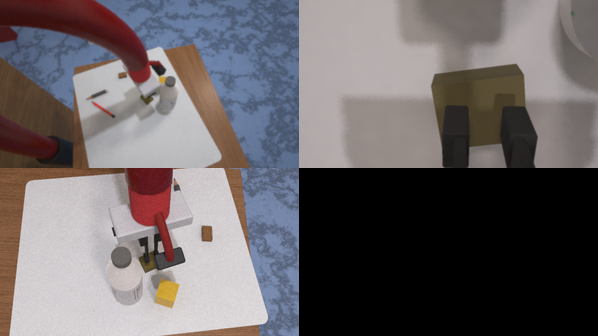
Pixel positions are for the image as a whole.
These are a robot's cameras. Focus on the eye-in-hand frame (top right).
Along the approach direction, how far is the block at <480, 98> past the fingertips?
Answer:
Approximately 19mm
